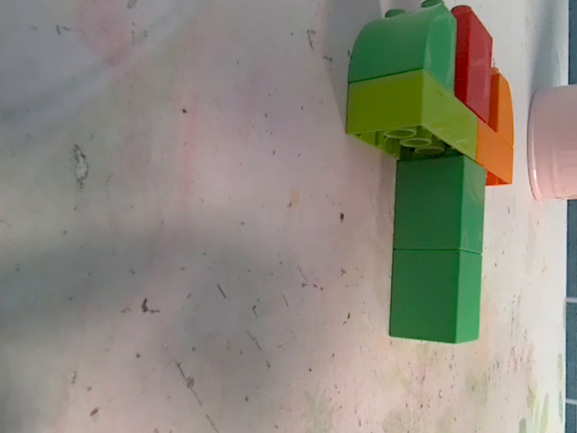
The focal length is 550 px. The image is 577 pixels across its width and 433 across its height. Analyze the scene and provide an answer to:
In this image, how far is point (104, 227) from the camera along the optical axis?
132mm

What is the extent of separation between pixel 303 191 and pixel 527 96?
0.341 metres

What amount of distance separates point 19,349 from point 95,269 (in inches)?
0.94

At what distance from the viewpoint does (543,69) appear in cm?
52.0

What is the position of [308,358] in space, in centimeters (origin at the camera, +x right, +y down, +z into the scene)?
(0.7, 5.1, 20.1)

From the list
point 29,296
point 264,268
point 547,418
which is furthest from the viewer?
point 547,418

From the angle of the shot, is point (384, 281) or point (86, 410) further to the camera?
point (384, 281)

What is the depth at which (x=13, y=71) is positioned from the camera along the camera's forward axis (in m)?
0.116

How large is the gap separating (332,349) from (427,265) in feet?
0.207

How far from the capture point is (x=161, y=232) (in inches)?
5.78

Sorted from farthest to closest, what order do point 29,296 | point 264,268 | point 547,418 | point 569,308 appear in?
point 569,308, point 547,418, point 264,268, point 29,296

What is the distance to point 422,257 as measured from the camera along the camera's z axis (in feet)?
0.823

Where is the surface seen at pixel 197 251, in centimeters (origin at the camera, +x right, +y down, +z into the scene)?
(-2.6, 1.1, 15.7)

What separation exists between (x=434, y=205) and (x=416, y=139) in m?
0.031

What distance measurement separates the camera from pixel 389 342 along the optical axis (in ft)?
0.843

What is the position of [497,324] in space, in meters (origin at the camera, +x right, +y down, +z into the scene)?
(0.154, 0.077, 0.402)

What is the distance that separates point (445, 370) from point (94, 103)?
0.255 meters

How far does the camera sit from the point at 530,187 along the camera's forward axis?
0.487m

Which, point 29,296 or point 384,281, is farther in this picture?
point 384,281

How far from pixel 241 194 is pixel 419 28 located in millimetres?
100

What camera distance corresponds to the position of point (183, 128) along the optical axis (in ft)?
0.506

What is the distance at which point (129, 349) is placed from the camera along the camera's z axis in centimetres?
13.7

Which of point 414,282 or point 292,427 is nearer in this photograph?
point 292,427
